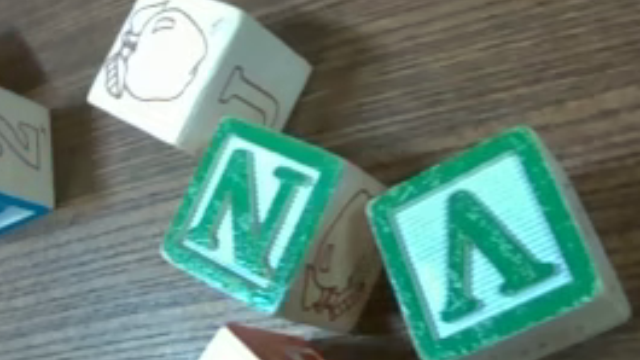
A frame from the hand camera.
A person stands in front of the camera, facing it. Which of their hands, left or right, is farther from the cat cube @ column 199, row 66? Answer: Left.
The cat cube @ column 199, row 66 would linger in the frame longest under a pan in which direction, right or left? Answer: Left.
